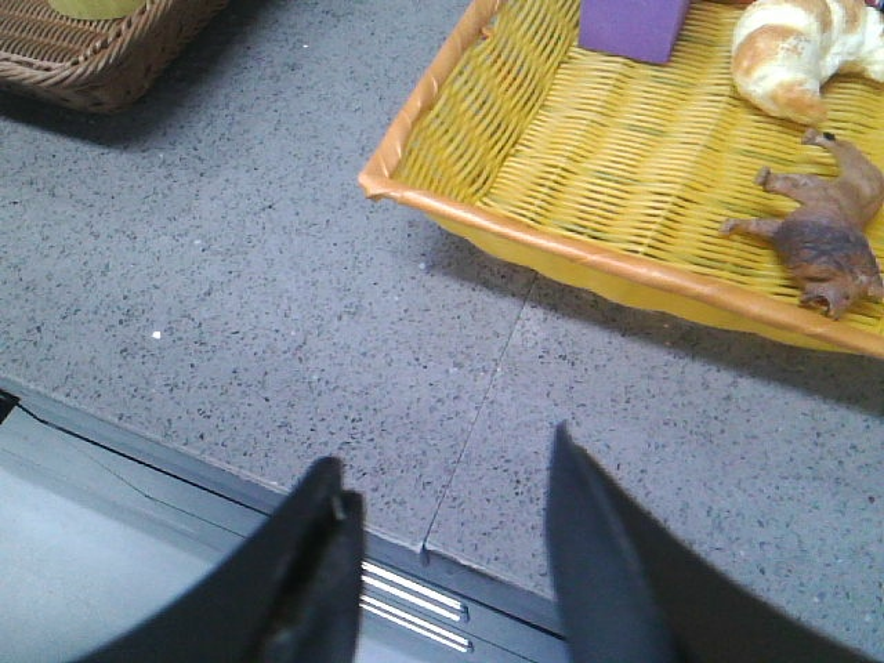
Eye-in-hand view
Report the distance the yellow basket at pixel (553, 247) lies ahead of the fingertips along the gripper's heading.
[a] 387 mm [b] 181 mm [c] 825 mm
[b]
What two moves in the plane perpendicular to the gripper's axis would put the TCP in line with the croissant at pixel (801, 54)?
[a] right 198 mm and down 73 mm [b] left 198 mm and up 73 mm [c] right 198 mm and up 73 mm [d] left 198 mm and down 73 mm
[c]
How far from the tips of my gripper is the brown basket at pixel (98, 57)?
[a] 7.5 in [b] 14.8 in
[b]
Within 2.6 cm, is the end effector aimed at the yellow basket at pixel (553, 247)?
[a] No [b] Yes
[a]
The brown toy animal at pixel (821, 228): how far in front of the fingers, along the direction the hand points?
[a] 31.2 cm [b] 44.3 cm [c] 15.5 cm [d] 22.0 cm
[d]
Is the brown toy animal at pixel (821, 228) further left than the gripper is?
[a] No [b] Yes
[a]
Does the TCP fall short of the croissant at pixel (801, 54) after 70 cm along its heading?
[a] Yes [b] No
[b]
